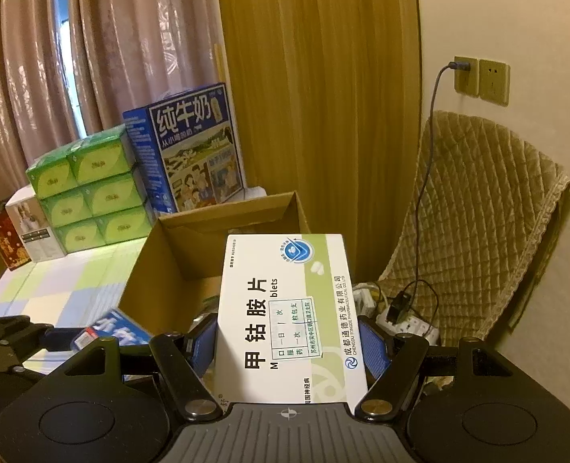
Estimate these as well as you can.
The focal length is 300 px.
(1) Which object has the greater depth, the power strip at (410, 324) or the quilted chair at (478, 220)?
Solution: the power strip
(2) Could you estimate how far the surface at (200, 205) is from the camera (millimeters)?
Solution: about 634 mm
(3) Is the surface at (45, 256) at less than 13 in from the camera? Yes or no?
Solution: no
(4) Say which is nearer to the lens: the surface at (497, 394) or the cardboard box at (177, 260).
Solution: the surface at (497, 394)
